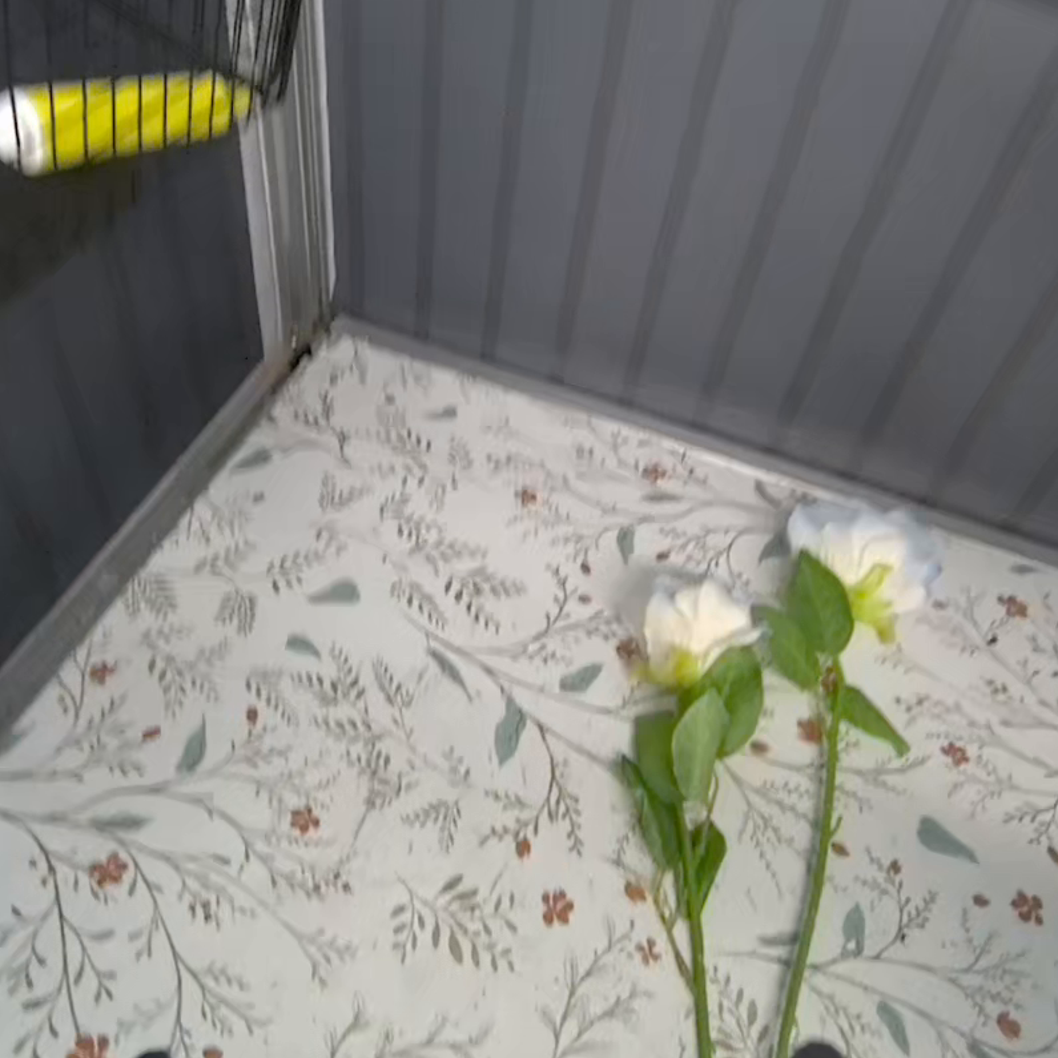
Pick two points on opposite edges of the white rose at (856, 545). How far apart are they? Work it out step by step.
Actual size: about 8.5 cm
Endpoints: (808, 503), (924, 604)
Size in pixels = sqrt((924 - 808)^2 + (604 - 503)^2) = 154 px
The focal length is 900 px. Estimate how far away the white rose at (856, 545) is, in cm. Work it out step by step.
Distance from the camera = focal length * actual size / size in pixels = 900 * 8.5 / 154 = 49.7 cm
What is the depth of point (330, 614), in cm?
51.5
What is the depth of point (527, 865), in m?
0.433
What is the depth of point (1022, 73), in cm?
46.0
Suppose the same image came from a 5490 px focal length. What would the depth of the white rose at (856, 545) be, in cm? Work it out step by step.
Distance from the camera = focal length * actual size / size in pixels = 5490 * 8.5 / 154 = 303.0 cm
